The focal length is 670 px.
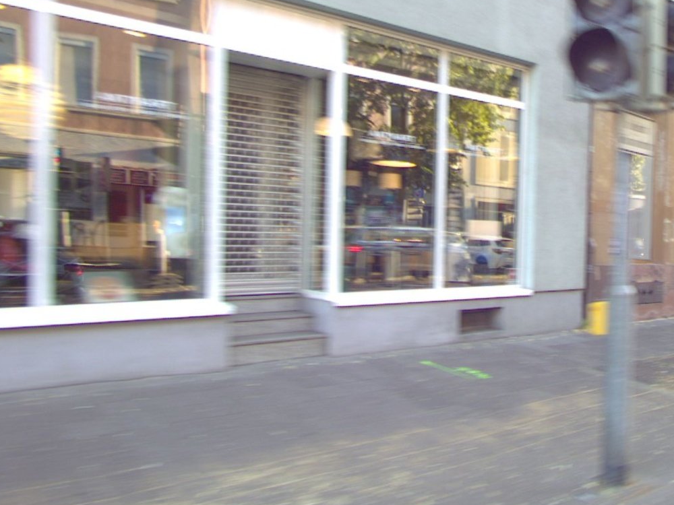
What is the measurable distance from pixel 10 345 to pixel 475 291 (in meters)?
4.56

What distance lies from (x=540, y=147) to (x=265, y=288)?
3.76 metres

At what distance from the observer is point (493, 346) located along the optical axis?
7282 millimetres

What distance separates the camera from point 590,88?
12.0 ft

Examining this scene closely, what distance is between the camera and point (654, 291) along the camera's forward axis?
973 cm

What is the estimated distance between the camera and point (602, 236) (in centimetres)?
901

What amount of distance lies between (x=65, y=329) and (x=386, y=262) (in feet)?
16.4

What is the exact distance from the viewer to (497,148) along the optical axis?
811 cm

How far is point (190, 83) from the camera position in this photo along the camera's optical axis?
6577mm

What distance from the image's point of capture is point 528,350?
710 centimetres

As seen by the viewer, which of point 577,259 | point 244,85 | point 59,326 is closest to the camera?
point 59,326

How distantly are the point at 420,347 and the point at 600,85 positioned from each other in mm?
3971

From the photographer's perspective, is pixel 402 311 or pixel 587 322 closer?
pixel 402 311

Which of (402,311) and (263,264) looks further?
(263,264)

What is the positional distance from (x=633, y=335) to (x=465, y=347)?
8.69 feet

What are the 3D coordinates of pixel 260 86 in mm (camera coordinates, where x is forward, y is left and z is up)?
(6952, 748, 1619)

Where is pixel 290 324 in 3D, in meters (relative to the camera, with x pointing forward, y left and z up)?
(6.83, 0.44, -0.70)

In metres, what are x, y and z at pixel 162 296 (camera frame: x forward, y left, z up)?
(6.19, 1.50, -0.37)

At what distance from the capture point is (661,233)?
994 cm

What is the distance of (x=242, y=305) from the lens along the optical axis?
686 cm

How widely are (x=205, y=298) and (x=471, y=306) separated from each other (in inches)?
122

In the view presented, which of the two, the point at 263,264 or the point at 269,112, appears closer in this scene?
the point at 269,112

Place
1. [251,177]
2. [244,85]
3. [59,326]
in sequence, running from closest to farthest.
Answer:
[59,326] < [251,177] < [244,85]
